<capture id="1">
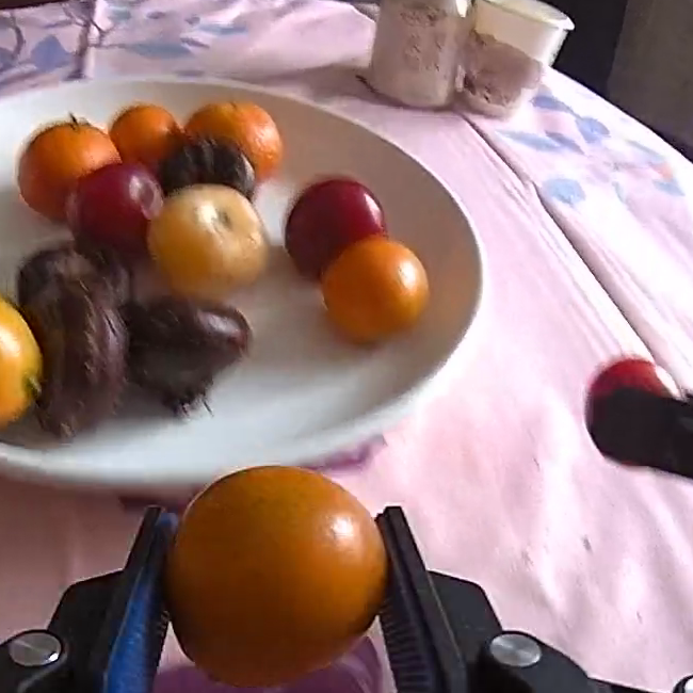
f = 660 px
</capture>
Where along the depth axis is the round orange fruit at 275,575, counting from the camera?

3.7 inches

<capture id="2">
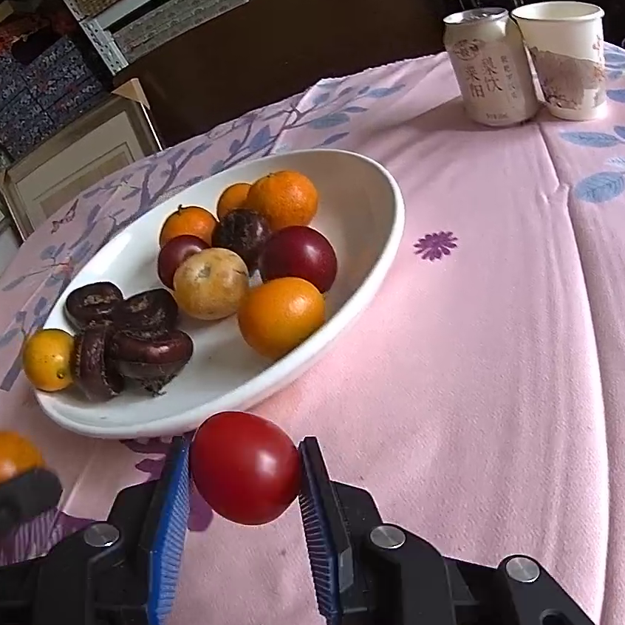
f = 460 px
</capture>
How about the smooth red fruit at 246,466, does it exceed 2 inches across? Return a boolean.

false

